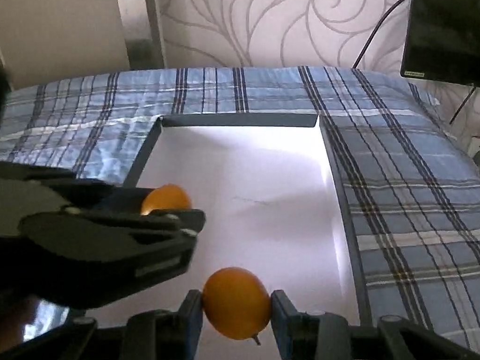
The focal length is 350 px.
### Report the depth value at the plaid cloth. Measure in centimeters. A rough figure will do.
I'd say 24 cm.

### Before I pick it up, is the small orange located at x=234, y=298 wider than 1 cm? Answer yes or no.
Yes.

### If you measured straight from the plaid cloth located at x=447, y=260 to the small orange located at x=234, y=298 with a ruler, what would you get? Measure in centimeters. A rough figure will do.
Roughly 21 cm.

